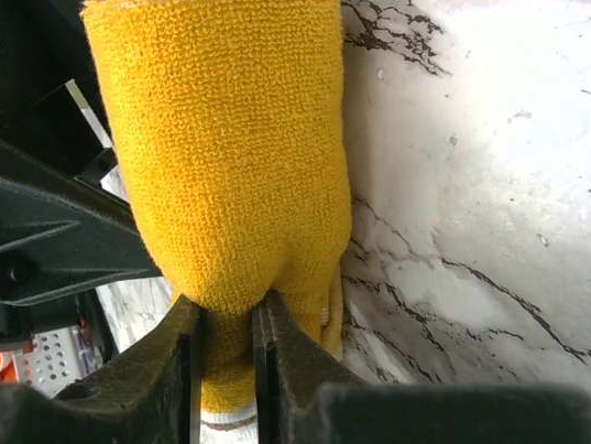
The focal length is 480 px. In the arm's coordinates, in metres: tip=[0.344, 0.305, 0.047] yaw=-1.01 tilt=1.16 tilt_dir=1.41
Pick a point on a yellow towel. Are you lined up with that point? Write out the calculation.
Yellow towel: at (218, 46)
Going straight down, the gripper lands at: (321, 278)
Gap right in the image ≈ 0.028 m (measured parallel to the ground, though from here the point appears left of the landing spot)
Gap up in the image ≈ 0.069 m
Image right, in the arm's axes = (cos(yaw), sin(yaw)) = (cos(-1.01), sin(-1.01)) = (0.532, -0.847)
Image up, in the arm's axes = (-sin(yaw), cos(yaw)) = (0.847, 0.532)
Move = gap right * image right + gap up * image up = 0.028 * (0.532, -0.847) + 0.069 * (0.847, 0.532) = (0.073, 0.013) m
Goal = tip + move = (0.344, 0.305) + (0.073, 0.013) = (0.417, 0.318) m
Distance to move = sqrt(0.073^2 + 0.013^2) = 0.074 m
Lined up (within 0.02 m)? 0.074 >= 0.02, so no
